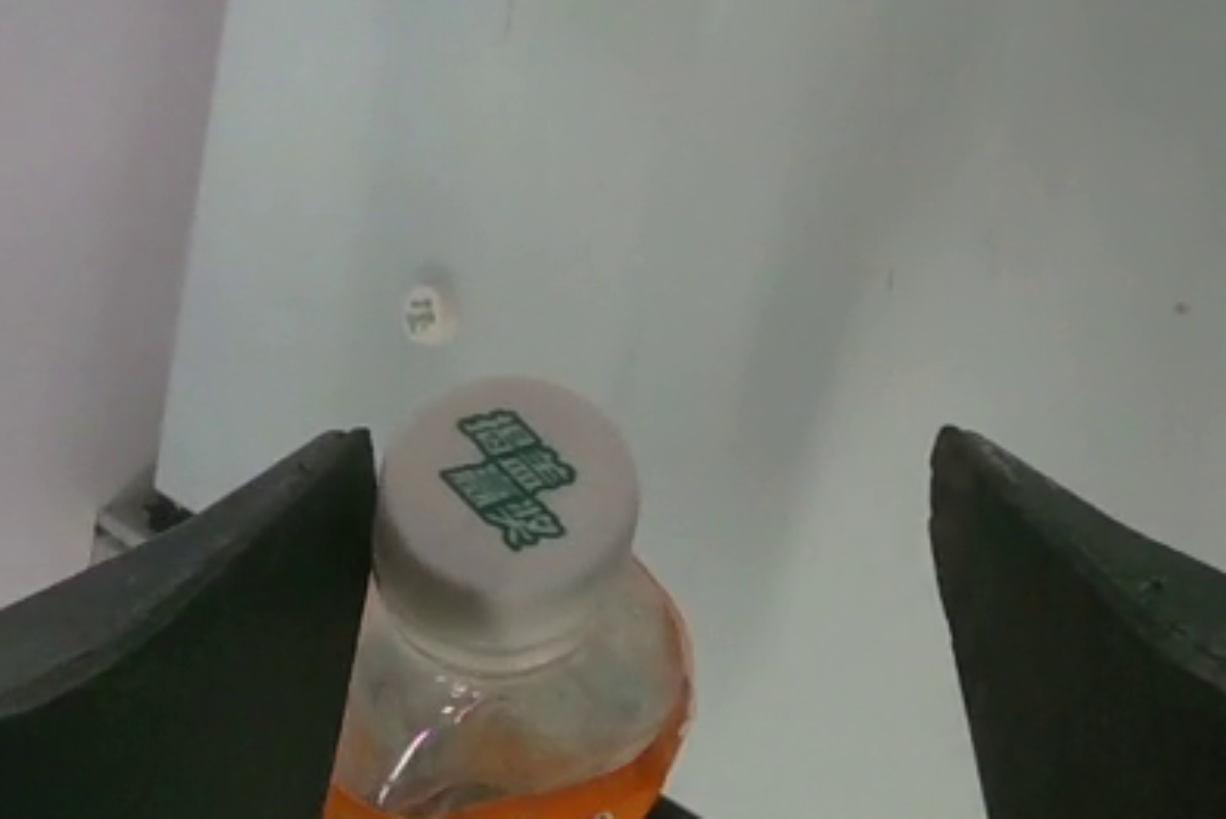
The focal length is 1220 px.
**Question:** Guess how far the white cap @ (511, 484) is from the lens. Report lengths in millimetres. A rough figure will do. Number only.
**Answer:** 143

**Question:** How wide does the hand have to open to take the white cap @ (511, 484), in millimetres? A rough figure will do. Number only.
**Answer:** 30

**Question:** please estimate depth for the bottle @ (518, 686)
Report lengths in millimetres. A rough figure will do. Number only.
**Answer:** 152

